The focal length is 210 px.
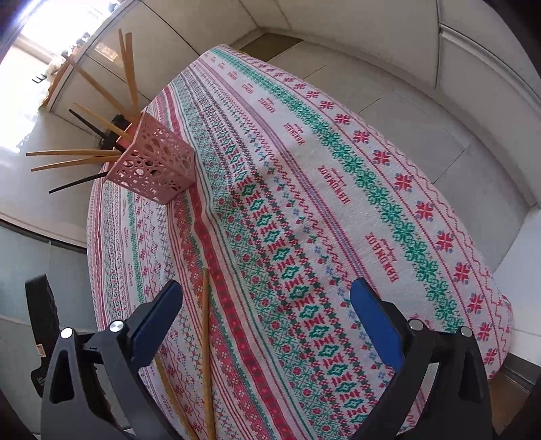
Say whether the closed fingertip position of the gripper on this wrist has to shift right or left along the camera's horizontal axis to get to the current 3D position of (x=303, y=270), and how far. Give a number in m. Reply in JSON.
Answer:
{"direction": "right", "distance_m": 0.028}

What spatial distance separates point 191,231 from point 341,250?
0.159 metres

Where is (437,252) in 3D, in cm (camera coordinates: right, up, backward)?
(12.5, -2.1, -11.4)

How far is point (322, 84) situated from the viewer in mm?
600

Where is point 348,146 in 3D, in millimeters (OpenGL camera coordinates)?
(74, 70, -168)

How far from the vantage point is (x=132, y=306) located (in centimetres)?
25.4

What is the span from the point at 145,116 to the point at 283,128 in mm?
162

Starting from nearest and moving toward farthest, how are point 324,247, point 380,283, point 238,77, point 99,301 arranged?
1. point 380,283
2. point 324,247
3. point 238,77
4. point 99,301

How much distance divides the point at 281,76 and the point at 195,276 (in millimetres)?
282

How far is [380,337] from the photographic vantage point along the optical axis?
0.072 m

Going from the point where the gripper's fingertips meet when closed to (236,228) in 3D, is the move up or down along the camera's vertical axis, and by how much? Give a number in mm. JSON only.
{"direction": "up", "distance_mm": 32}

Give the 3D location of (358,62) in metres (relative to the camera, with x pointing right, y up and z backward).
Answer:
(0.353, 0.619, -0.557)

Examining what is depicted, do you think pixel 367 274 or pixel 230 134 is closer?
pixel 367 274

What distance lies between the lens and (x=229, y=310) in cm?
17.9

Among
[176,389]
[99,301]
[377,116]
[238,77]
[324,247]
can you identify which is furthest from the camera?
[377,116]

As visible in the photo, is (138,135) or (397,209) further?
(138,135)

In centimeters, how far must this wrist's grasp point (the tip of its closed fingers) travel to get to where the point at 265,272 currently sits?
4.5

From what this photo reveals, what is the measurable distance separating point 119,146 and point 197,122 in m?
0.133

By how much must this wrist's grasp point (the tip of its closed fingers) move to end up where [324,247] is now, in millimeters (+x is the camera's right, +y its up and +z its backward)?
(44, 19, -28)

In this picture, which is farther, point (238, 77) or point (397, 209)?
point (238, 77)

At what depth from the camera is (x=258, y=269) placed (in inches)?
7.01

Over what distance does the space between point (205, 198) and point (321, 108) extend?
0.163 meters

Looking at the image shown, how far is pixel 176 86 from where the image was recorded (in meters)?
0.398

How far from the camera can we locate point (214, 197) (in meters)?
0.218

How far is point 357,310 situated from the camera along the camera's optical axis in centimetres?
10.0

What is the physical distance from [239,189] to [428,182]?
17.5cm

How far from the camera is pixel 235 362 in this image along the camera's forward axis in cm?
16.1
